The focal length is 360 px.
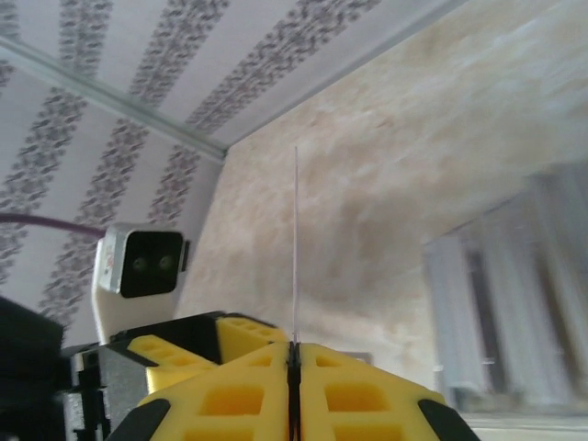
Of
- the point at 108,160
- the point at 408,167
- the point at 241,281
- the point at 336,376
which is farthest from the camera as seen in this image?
the point at 108,160

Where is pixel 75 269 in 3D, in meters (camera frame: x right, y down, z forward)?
(-0.454, 0.094, 0.746)

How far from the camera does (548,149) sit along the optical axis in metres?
0.241

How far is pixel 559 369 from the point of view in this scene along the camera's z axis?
13.9 centimetres

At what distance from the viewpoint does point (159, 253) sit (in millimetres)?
221

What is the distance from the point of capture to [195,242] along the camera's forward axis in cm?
89.0

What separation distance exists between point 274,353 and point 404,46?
16.84 inches

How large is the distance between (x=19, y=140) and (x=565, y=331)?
891mm

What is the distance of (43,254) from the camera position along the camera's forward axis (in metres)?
0.717

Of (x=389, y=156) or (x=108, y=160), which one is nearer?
(x=389, y=156)

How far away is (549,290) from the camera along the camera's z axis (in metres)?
0.149

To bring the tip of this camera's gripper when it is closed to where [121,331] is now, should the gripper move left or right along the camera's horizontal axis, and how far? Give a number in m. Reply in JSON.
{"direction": "left", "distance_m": 0.099}

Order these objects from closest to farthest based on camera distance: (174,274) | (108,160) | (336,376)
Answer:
(336,376), (174,274), (108,160)

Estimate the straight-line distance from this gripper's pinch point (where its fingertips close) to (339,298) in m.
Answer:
0.271

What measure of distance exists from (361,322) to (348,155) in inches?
7.93

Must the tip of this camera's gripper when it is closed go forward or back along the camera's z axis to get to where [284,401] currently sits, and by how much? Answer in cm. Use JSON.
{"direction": "back", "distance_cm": 3.0}

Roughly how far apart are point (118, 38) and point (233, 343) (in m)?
0.612

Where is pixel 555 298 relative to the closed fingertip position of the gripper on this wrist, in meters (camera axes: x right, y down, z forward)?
(0.106, -0.005, 0.052)

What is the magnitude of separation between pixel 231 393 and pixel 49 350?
8.66 inches

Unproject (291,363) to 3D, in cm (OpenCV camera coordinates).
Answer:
(-0.1, 3.1, 8.0)

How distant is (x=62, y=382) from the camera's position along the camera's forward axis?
0.751ft

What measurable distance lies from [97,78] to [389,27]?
2.036 ft

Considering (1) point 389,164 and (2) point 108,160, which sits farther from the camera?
(2) point 108,160

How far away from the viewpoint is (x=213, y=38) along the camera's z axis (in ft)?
1.831

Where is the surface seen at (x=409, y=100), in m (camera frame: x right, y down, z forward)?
(0.120, -0.129, 0.375)

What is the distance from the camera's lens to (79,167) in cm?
76.4

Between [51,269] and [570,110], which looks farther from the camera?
[51,269]
